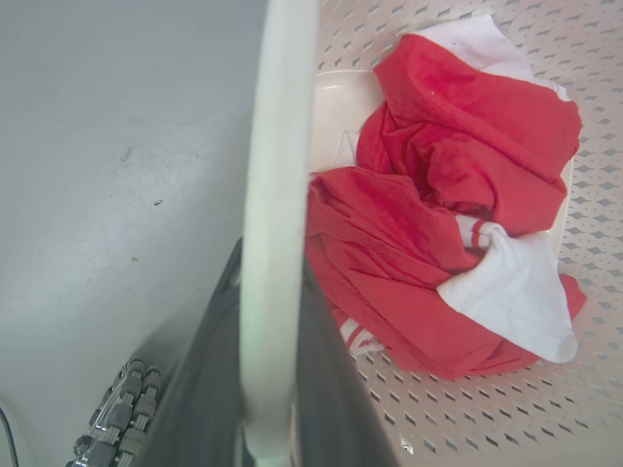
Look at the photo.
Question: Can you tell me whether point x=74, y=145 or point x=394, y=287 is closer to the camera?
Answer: Point x=394, y=287 is closer to the camera.

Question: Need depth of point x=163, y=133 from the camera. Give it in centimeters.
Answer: 36.5 cm from the camera.

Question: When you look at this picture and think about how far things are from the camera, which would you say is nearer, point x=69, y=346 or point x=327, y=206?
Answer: Closer: point x=327, y=206

